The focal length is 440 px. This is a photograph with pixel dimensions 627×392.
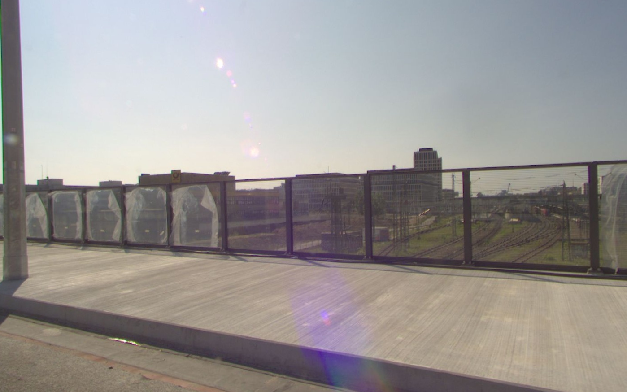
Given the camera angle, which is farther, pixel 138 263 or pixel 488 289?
pixel 138 263

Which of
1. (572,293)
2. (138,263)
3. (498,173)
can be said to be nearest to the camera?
(572,293)

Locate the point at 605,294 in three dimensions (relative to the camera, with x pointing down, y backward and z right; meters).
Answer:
(1.29, -6.30, 3.97)

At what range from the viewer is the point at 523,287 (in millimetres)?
6700

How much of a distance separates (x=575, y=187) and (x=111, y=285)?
8.13 metres

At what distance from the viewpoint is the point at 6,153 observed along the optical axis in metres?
8.06

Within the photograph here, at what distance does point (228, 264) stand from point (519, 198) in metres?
5.84

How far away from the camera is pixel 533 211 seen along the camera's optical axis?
8178mm

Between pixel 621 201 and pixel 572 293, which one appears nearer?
pixel 572 293

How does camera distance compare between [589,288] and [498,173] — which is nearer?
[589,288]

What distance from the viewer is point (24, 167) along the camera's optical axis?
824 centimetres

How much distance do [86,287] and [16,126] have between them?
11.5 feet

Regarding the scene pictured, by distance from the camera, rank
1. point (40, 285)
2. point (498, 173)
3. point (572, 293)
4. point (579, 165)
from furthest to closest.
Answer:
point (498, 173)
point (579, 165)
point (40, 285)
point (572, 293)

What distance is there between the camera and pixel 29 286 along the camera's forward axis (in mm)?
7326

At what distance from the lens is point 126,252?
11.6 metres

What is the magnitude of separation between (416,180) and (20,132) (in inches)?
310

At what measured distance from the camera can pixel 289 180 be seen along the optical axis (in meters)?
10.5

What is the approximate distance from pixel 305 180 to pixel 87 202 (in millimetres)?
8364

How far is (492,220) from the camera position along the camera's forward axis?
8.42 metres

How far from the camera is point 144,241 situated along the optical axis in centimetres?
1289

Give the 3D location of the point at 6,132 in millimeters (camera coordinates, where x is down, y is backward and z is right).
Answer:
(-1179, -8066, -5897)

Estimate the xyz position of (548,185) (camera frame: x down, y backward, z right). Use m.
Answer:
(-0.18, -8.12, 4.15)

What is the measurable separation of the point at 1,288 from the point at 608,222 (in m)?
10.3
